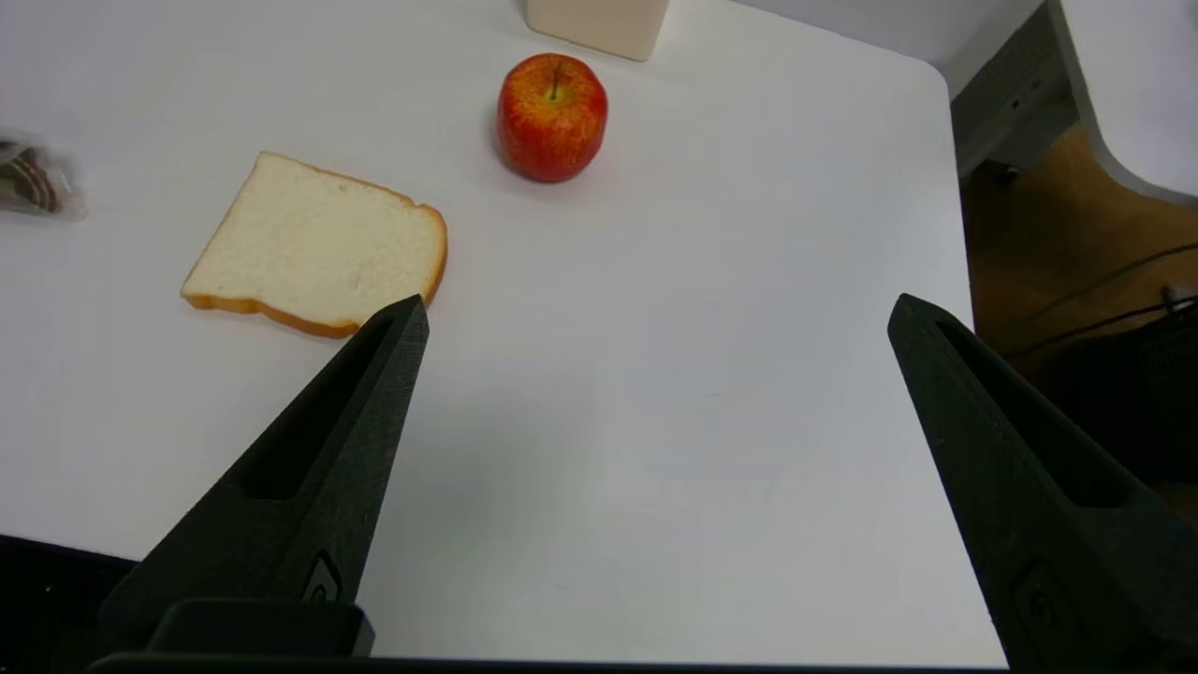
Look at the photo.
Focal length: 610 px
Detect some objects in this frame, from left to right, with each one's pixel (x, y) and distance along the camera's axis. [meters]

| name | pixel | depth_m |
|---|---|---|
| white bread slice | [302, 246] | 0.369 |
| red apple | [552, 111] | 0.393 |

